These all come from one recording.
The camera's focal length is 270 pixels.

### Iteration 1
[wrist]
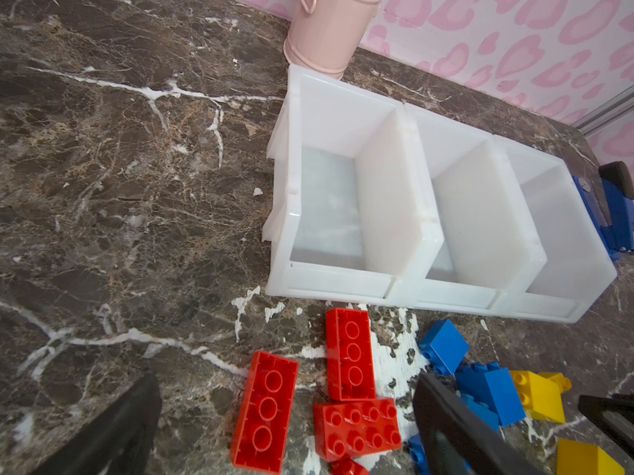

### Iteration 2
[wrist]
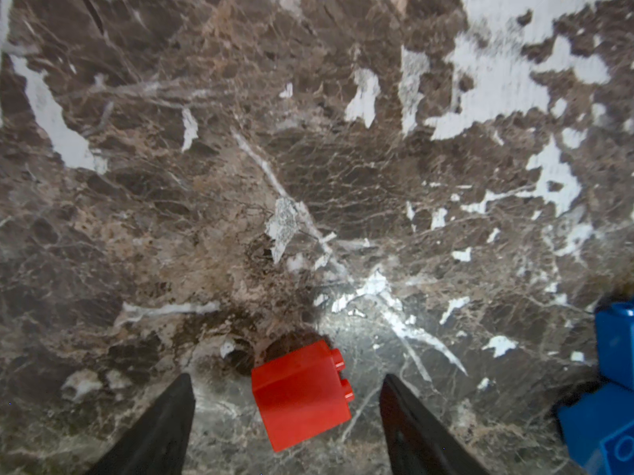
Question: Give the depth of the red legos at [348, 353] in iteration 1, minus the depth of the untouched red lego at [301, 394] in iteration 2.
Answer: 10.3 cm

